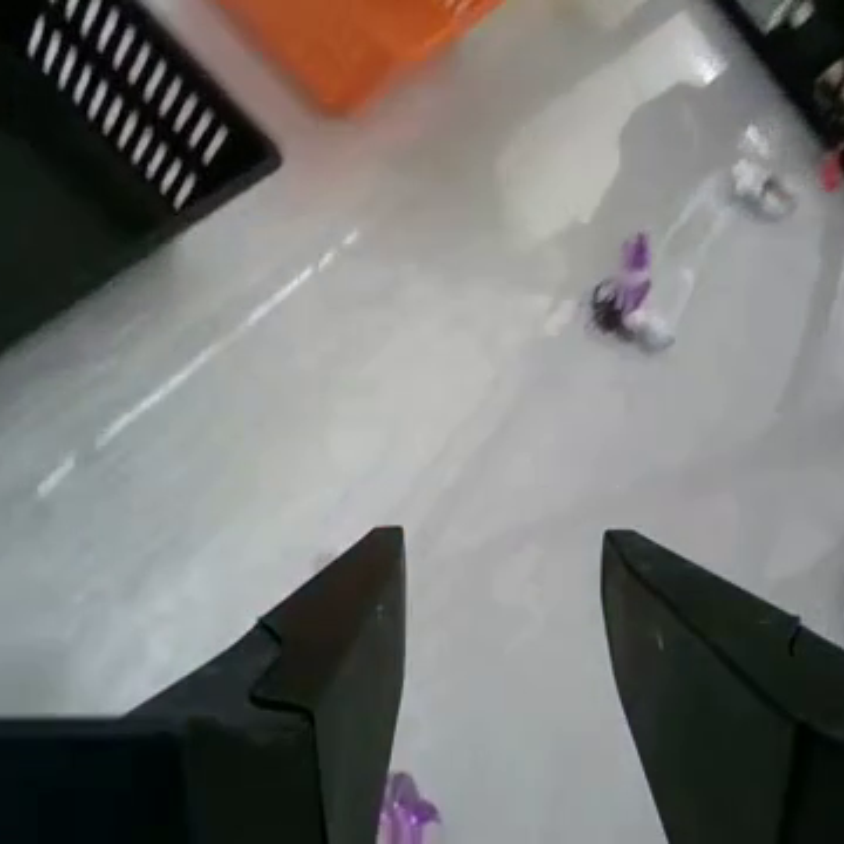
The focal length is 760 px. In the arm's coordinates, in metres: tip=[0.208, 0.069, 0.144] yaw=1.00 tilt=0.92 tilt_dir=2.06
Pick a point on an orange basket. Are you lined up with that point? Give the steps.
Orange basket: pixel (345, 45)
Going straight down, the gripper lands at: (197, 671)
Offset right in the image: about 0.018 m
Offset up in the image: about 0.237 m
Image right, in the arm's axes = (cos(yaw), sin(yaw)) = (cos(1.00), sin(1.00)) = (0.540, 0.841)
Image up, in the arm's axes = (-sin(yaw), cos(yaw)) = (-0.841, 0.540)
Move = offset right * image right + offset up * image up = 0.018 * (0.540, 0.841) + 0.237 * (-0.841, 0.540) = (-0.190, 0.143) m
New position = tip + move = (0.208, 0.069) + (-0.190, 0.143) = (0.018, 0.212) m
Distance to move = sqrt((-0.190)^2 + 0.143^2) = 0.238 m
Lined up (within 0.02 m)? 0.238 >= 0.02, so no
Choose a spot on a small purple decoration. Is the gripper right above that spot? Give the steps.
Small purple decoration: pixel (409, 812)
Going straight down, the gripper lands at: (197, 671)
Offset right in the image: about 0.076 m
Offset up in the image: about -0.041 m
Image right, in the arm's axes = (cos(yaw), sin(yaw)) = (cos(1.00), sin(1.00)) = (0.540, 0.841)
Image up, in the arm's axes = (-sin(yaw), cos(yaw)) = (-0.841, 0.540)
Move = offset right * image right + offset up * image up = 0.076 * (0.540, 0.841) + (-0.041) * (-0.841, 0.540) = (0.076, 0.042) m
New position = tip + move = (0.208, 0.069) + (0.076, 0.042) = (0.284, 0.111) m
Distance to move = sqrt(0.076^2 + 0.042^2) = 0.087 m
Lined up (within 0.02 m)? 0.087 >= 0.02, so no
